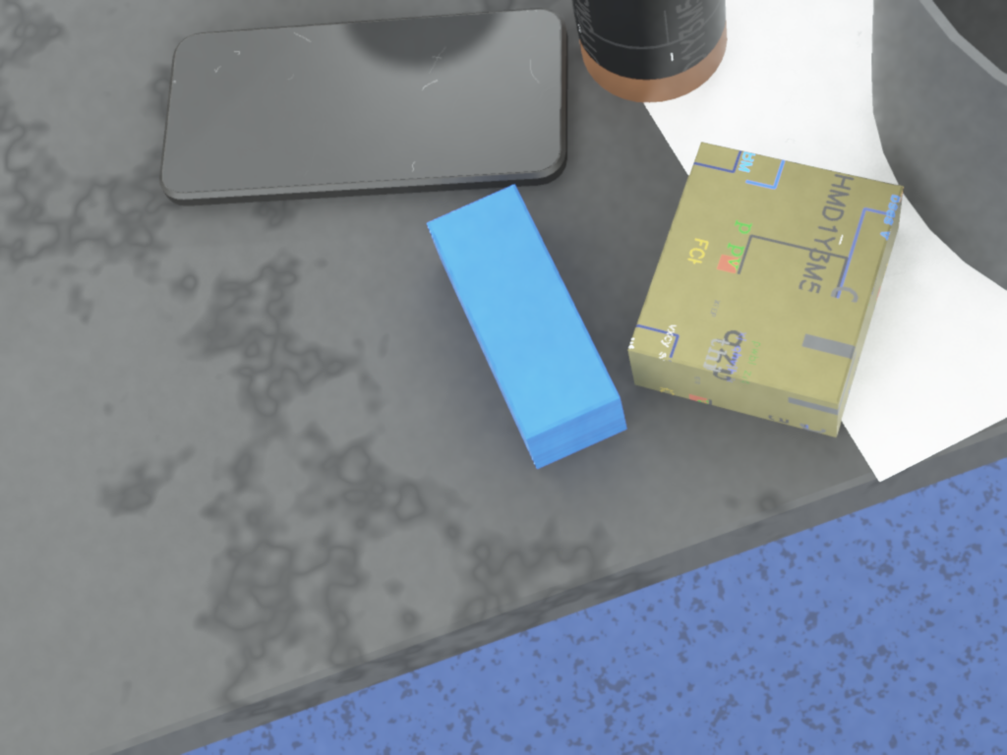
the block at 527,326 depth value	57.3 centimetres
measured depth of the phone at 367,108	64.1 centimetres
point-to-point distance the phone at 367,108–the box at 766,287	16.8 centimetres
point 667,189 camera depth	61.9 centimetres
